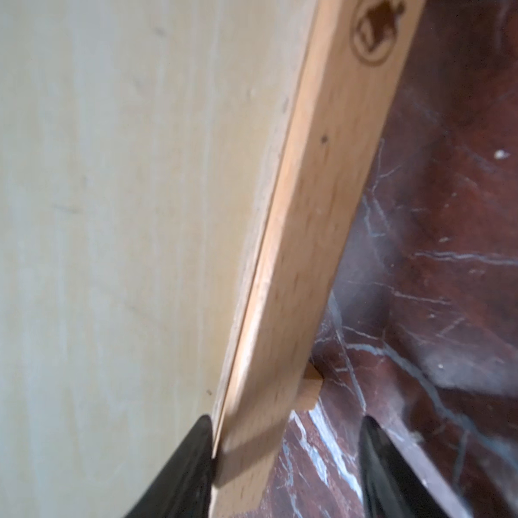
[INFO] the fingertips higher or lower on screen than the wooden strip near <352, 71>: lower
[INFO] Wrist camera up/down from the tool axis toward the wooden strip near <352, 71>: up
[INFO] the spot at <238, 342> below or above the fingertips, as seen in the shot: above
